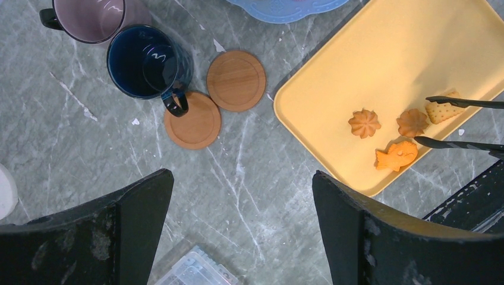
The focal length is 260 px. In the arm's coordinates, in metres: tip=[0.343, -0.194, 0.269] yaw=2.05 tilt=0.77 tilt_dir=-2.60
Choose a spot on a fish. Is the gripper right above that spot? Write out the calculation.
Fish: at (401, 154)
Going straight down, the gripper lands at: (257, 135)
Error right in the image ≈ 0.216 m
Error up in the image ≈ -0.023 m
Image right, in the arm's axes = (cos(yaw), sin(yaw)) = (cos(2.05), sin(2.05)) = (-0.461, 0.887)
Image up, in the arm's axes = (-sin(yaw), cos(yaw)) = (-0.887, -0.461)
Move = error right × image right + error up × image up = 0.216 × (-0.461, 0.887) + (-0.023) × (-0.887, -0.461) = (-0.079, 0.202) m
Goal = tip + move = (0.343, -0.194) + (-0.079, 0.202) = (0.264, 0.008) m
Distance to move = √((-0.079)² + 0.202²) = 0.217 m
Lined up (within 0.02 m)? 0.217 ≥ 0.02, so no
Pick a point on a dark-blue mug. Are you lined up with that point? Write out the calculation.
Dark-blue mug: at (149, 62)
Going straight down, the gripper lands at: (257, 135)
Error right in the image ≈ -0.164 m
Error up in the image ≈ 0.109 m
Image right, in the arm's axes = (cos(yaw), sin(yaw)) = (cos(2.05), sin(2.05)) = (-0.461, 0.887)
Image up, in the arm's axes = (-sin(yaw), cos(yaw)) = (-0.887, -0.461)
Move = error right × image right + error up × image up = -0.164 × (-0.461, 0.887) + 0.109 × (-0.887, -0.461) = (-0.021, -0.196) m
Goal = tip + move = (0.343, -0.194) + (-0.021, -0.196) = (0.322, -0.390) m
Distance to move = √((-0.021)² + (-0.196)²) = 0.197 m
Lined up (within 0.02 m)? 0.197 ≥ 0.02, so no
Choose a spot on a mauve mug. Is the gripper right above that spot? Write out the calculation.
Mauve mug: at (91, 19)
Going straight down, the gripper lands at: (257, 135)
Error right in the image ≈ -0.233 m
Error up in the image ≈ 0.164 m
Image right, in the arm's axes = (cos(yaw), sin(yaw)) = (cos(2.05), sin(2.05)) = (-0.461, 0.887)
Image up, in the arm's axes = (-sin(yaw), cos(yaw)) = (-0.887, -0.461)
Move = error right × image right + error up × image up = -0.233 × (-0.461, 0.887) + 0.164 × (-0.887, -0.461) = (-0.038, -0.282) m
Goal = tip + move = (0.343, -0.194) + (-0.038, -0.282) = (0.305, -0.476) m
Distance to move = √((-0.038)² + (-0.282)²) = 0.285 m
Lined up (within 0.02 m)? 0.285 ≥ 0.02, so no
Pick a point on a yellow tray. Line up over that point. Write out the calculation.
Yellow tray: at (417, 48)
Going straight down, the gripper lands at: (257, 135)
Error right in the image ≈ 0.229 m
Error up in the image ≈ 0.130 m
Image right, in the arm's axes = (cos(yaw), sin(yaw)) = (cos(2.05), sin(2.05)) = (-0.461, 0.887)
Image up, in the arm's axes = (-sin(yaw), cos(yaw)) = (-0.887, -0.461)
Move = error right × image right + error up × image up = 0.229 × (-0.461, 0.887) + 0.130 × (-0.887, -0.461) = (-0.221, 0.143) m
Goal = tip + move = (0.343, -0.194) + (-0.221, 0.143) = (0.122, -0.051) m
Distance to move = √((-0.221)² + 0.143²) = 0.263 m
Lined up before moving (within 0.02 m)? 0.263 ≥ 0.02, so no
